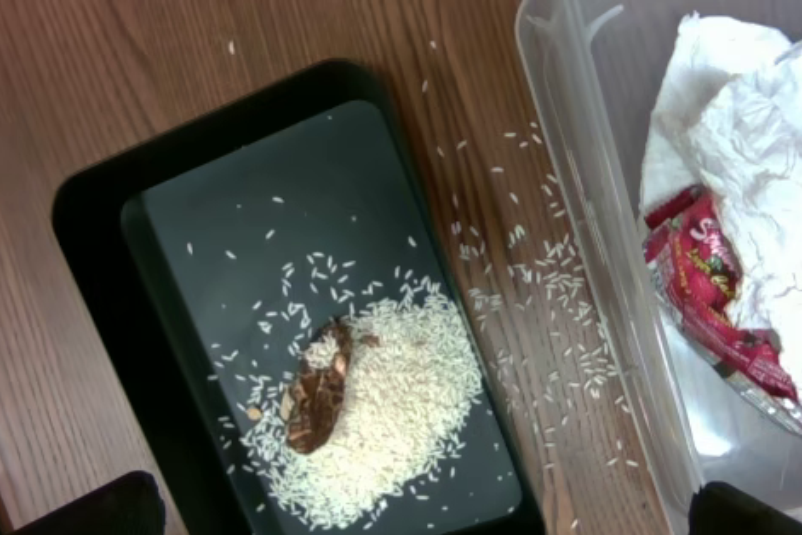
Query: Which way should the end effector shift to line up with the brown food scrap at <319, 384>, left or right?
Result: Left, that's it.
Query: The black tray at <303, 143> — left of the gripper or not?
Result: Yes.
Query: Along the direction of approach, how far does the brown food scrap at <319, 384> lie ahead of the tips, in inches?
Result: About 7.0 inches along the axis.
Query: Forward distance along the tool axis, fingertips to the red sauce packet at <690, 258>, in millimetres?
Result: Approx. 176 millimetres.
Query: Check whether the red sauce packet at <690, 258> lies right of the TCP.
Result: Yes.
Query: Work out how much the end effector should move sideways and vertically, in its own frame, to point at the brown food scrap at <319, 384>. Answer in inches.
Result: Move 2.3 inches left and 3.7 inches down.
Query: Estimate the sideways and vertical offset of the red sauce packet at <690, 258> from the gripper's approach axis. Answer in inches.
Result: Go 4.9 inches right and 0.8 inches down.
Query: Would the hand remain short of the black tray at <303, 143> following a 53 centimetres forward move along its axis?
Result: No.
